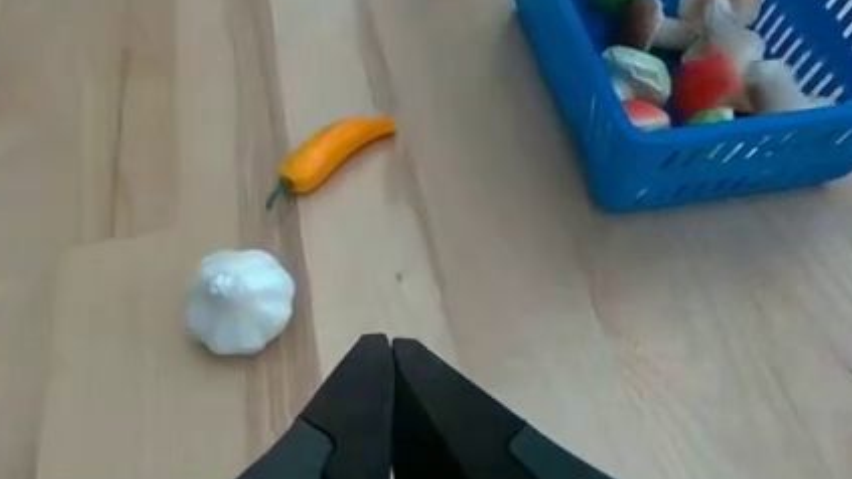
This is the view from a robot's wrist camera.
Operator: Which half of the photo would you search to find the garlic bulb, right or left?
[A] right
[B] left
Robot: B
Operator: Viewing this photo on a small screen that starts at the top and scrolls down, which of the garlic bulb or the orange pepper near (331, 149) comes into view last?
[A] the garlic bulb
[B] the orange pepper
Robot: A
Operator: If the gripper is at the image centre, which way, left or right, must it move in the image to reach the garlic bulb?
[A] left
[B] right
Robot: A
